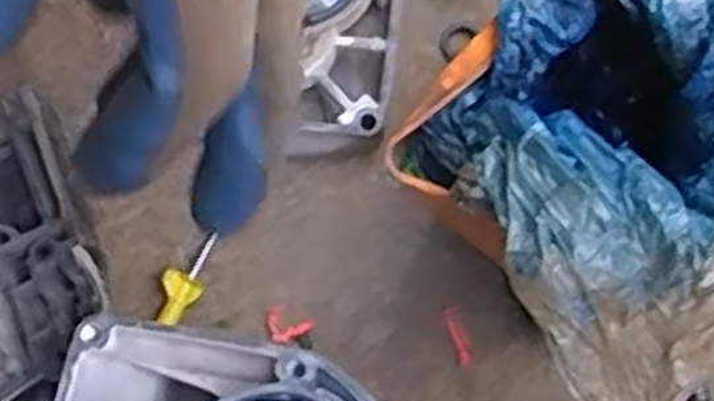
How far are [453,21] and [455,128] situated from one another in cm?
12.1

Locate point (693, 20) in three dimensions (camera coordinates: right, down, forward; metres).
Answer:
(0.098, -0.053, 0.292)

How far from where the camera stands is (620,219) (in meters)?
0.269

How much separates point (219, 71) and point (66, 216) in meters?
0.161

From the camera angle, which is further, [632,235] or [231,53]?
[632,235]

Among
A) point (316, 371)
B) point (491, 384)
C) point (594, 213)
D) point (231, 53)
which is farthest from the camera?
point (491, 384)

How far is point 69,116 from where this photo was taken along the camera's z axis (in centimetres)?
42.8

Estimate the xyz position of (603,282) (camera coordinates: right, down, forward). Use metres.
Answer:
(0.065, 0.022, 0.265)

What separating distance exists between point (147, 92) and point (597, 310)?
0.128 meters

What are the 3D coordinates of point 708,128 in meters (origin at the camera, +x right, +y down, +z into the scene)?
(0.105, -0.022, 0.298)

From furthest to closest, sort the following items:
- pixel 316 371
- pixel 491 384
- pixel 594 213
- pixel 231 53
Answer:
pixel 491 384 > pixel 316 371 > pixel 594 213 > pixel 231 53

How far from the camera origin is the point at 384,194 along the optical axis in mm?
410

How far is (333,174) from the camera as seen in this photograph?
0.416 metres

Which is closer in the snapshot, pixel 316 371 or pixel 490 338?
pixel 316 371

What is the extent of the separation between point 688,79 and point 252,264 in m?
0.193

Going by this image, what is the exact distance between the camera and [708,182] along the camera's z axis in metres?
0.283

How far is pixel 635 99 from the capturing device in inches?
13.30

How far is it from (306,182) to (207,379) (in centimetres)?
10.1

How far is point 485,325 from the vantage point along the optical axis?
40.0 centimetres

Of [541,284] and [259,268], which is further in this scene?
[259,268]

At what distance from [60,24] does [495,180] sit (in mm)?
233

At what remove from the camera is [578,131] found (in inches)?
11.05

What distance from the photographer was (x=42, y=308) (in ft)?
1.250
